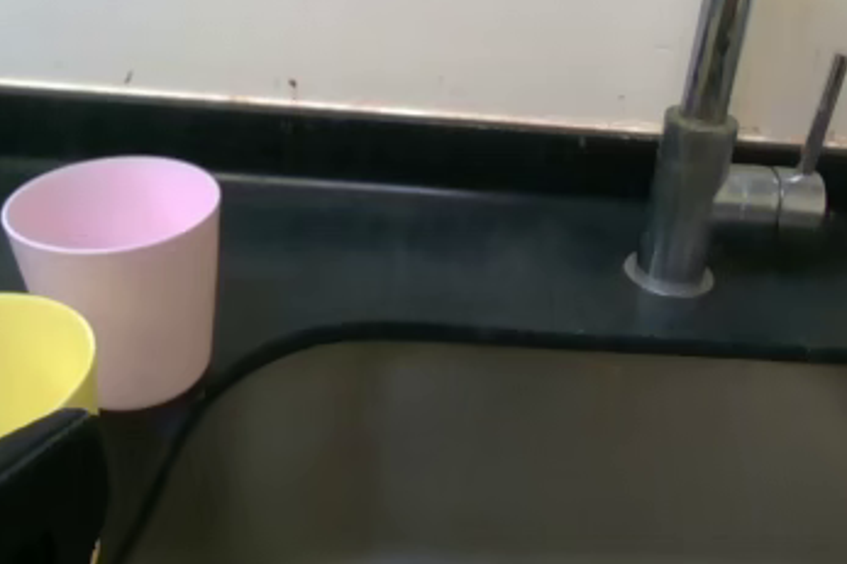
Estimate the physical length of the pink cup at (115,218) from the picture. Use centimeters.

10.2 cm.

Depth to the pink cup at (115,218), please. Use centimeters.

33.8 cm.

